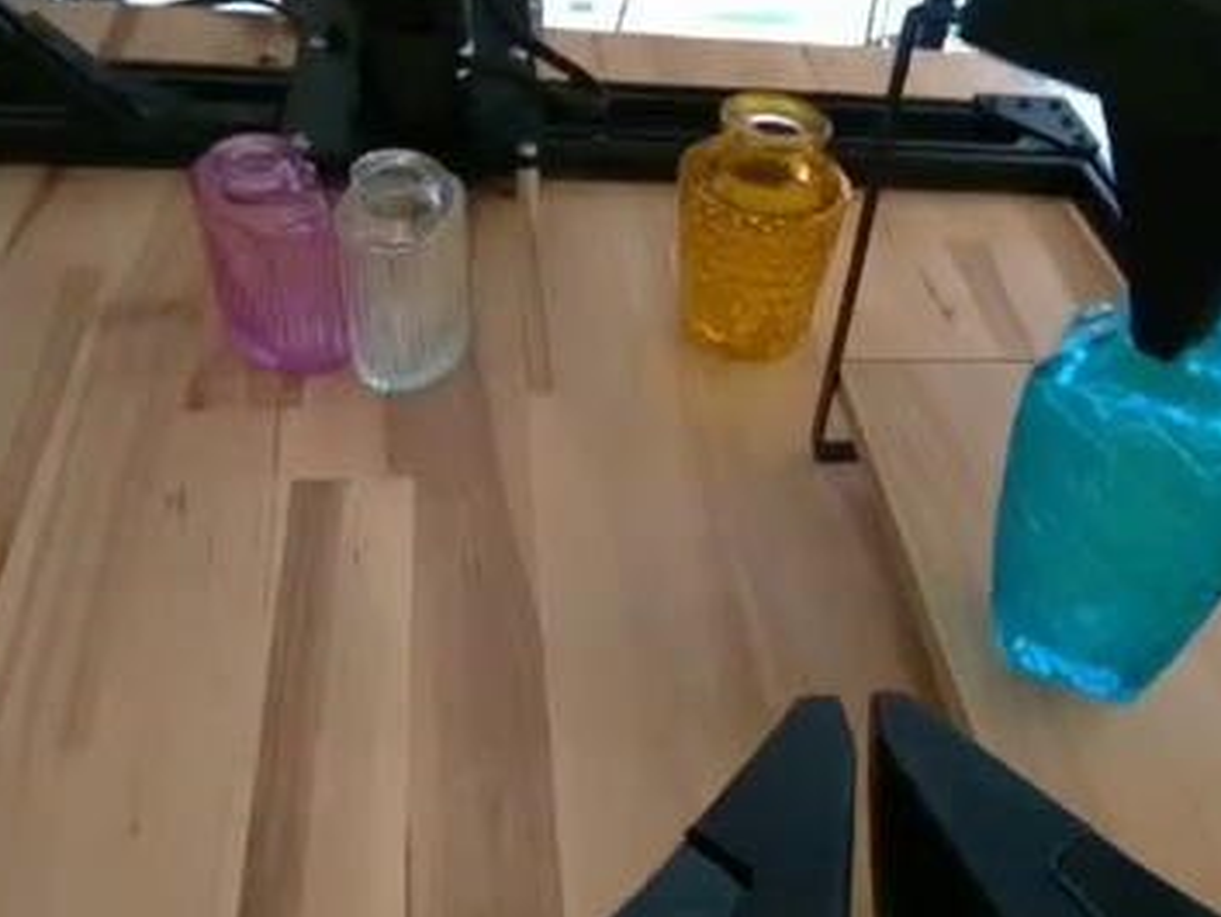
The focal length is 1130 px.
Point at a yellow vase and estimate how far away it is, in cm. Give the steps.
Pixel: (766, 188)
Edge pixels: (764, 95), (764, 358)
Span in pixels = 358 − 95 = 263 px
Physical span ≈ 11.0 cm
Distance = focal length × physical span ÷ span in pixels = 1130 × 11.0 ÷ 263 = 47.3 cm
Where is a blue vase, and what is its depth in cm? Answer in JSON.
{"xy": [1157, 444], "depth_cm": 27.2}
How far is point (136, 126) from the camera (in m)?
0.536
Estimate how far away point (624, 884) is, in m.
0.329
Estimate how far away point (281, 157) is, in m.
0.426
